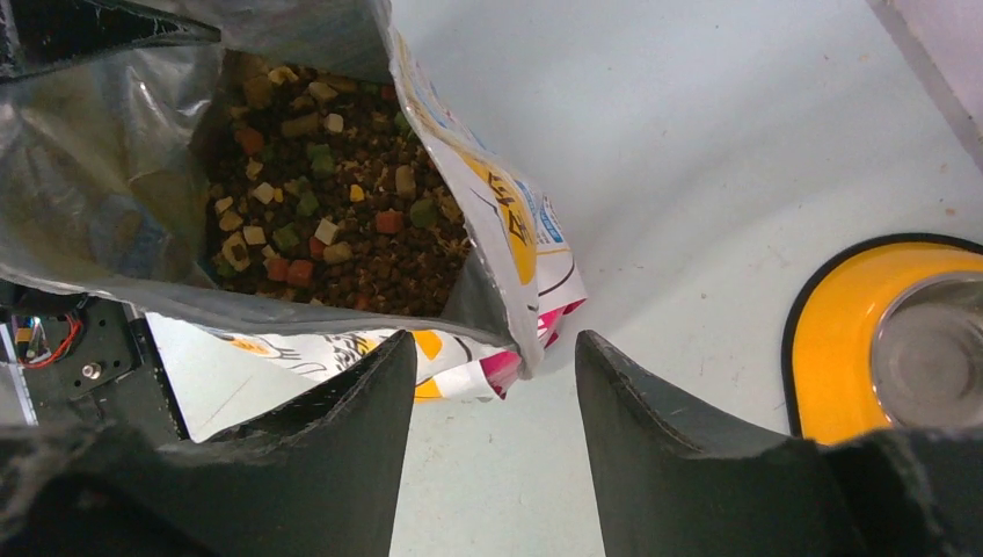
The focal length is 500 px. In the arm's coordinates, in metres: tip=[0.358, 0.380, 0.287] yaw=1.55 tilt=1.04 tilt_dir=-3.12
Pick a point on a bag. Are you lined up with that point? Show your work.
Bag: pixel (103, 185)
Spot straight below the gripper: (526, 349)
Error right in the picture ≈ -0.169 m
Error up in the picture ≈ 0.068 m
Picture right, in the arm's axes = (cos(yaw), sin(yaw)) = (cos(1.55), sin(1.55)) = (0.021, 1.000)
Picture up, in the arm's axes = (-sin(yaw), cos(yaw)) = (-1.000, 0.021)
Move = error right × picture right + error up × picture up = -0.169 × (0.021, 1.000) + 0.068 × (-1.000, 0.021) = (-0.072, -0.168) m
New position = tip + move = (0.358, 0.380) + (-0.072, -0.168) = (0.286, 0.212) m
Distance to move = √((-0.072)² + (-0.168)²) = 0.183 m
Lined up (within 0.02 m)? 0.183 ≥ 0.02, so no
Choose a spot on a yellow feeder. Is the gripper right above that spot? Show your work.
Yellow feeder: pixel (882, 345)
Spot straight below the gripper: (526, 349)
Error right in the picture ≈ 0.278 m
Error up in the picture ≈ -0.001 m
Picture right, in the arm's axes = (cos(yaw), sin(yaw)) = (cos(1.55), sin(1.55)) = (0.021, 1.000)
Picture up, in the arm's axes = (-sin(yaw), cos(yaw)) = (-1.000, 0.021)
Move = error right × picture right + error up × picture up = 0.278 × (0.021, 1.000) + (-0.001) × (-1.000, 0.021) = (0.007, 0.278) m
New position = tip + move = (0.358, 0.380) + (0.007, 0.278) = (0.365, 0.658) m
Distance to move = √(0.007² + 0.278²) = 0.278 m
Lined up (within 0.02 m)? 0.278 ≥ 0.02, so no
